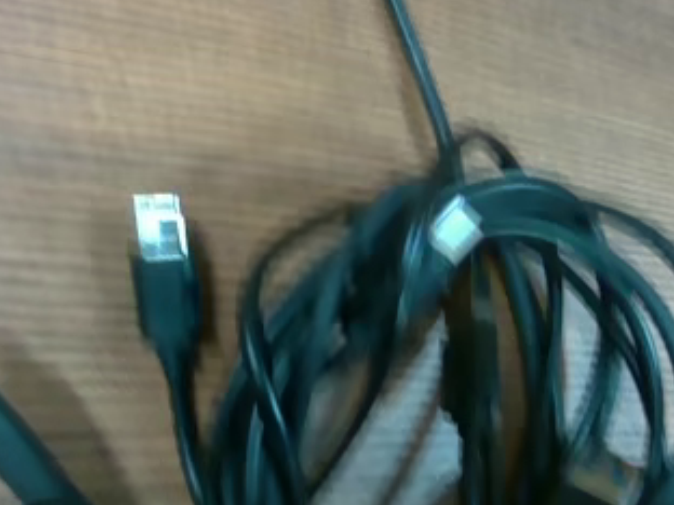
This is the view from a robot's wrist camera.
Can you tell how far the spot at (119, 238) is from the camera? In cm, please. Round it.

about 12 cm

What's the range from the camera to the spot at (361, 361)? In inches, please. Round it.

about 5 in

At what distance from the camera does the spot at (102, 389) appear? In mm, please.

about 119 mm

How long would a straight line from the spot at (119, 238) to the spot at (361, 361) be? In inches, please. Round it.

about 2 in

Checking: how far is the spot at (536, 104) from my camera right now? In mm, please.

about 167 mm

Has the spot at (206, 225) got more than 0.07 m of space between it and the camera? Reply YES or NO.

YES

